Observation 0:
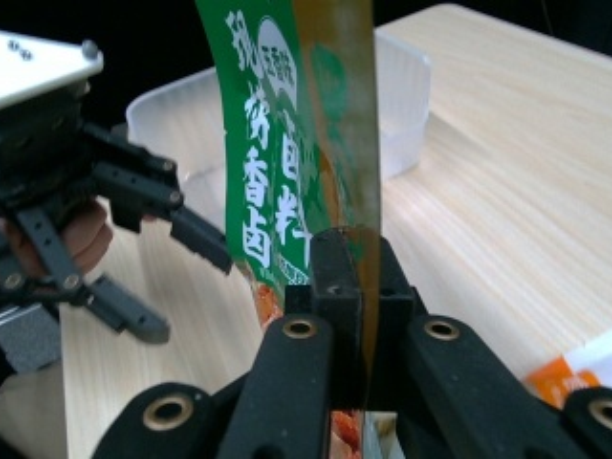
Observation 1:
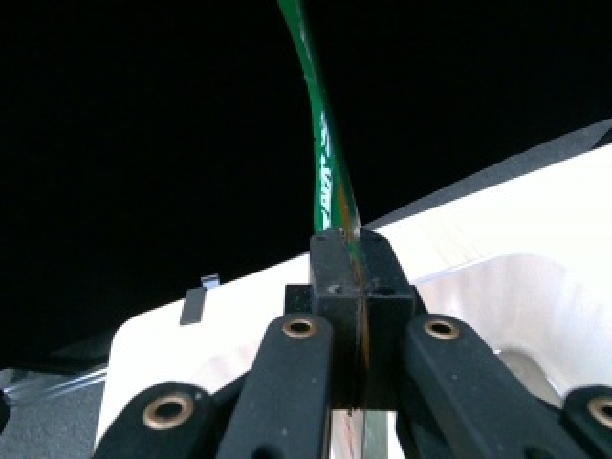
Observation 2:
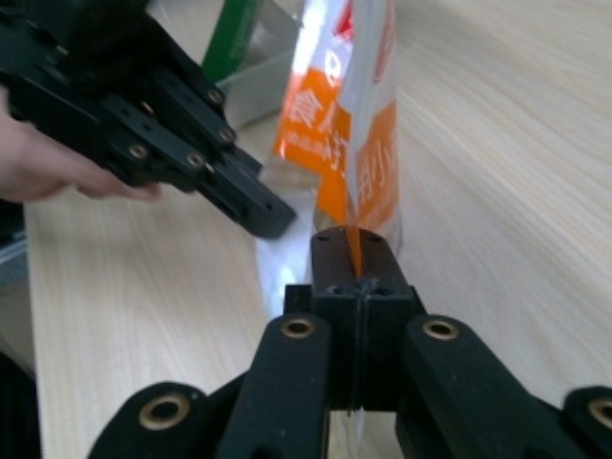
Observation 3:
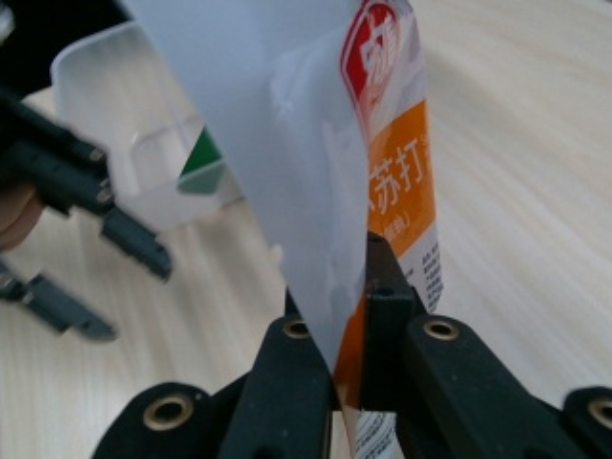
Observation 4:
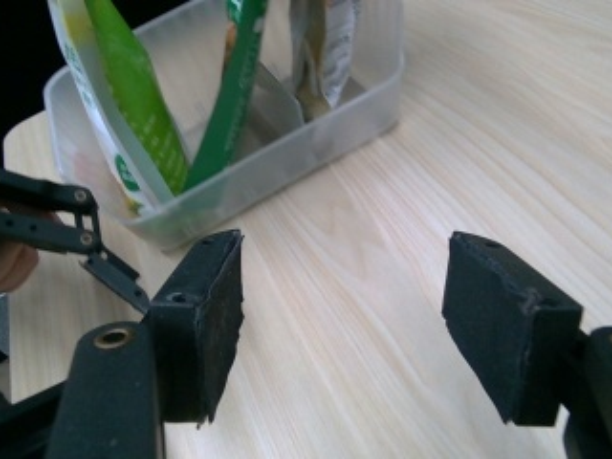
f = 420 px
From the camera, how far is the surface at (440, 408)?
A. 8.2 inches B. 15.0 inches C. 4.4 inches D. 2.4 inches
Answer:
A.
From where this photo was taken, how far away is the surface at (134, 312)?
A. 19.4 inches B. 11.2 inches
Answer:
B.
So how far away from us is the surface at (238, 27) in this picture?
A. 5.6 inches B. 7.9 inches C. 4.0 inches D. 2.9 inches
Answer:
B.
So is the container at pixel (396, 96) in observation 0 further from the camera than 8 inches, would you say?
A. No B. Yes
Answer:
B.
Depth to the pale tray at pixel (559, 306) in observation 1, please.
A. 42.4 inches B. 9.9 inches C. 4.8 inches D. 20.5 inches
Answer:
B.
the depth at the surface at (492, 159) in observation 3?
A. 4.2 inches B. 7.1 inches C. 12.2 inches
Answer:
C.
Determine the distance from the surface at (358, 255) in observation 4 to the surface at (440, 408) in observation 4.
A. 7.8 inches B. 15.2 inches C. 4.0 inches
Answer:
C.
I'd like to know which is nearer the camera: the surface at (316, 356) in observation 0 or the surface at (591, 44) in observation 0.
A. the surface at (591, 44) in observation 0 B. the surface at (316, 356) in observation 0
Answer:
B.
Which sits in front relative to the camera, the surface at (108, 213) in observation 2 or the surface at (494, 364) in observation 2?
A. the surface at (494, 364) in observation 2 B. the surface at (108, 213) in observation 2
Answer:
A.
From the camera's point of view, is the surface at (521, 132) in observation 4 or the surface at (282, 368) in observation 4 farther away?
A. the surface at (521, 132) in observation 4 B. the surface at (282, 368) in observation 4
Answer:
A.
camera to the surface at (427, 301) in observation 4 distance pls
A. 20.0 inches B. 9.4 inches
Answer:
B.
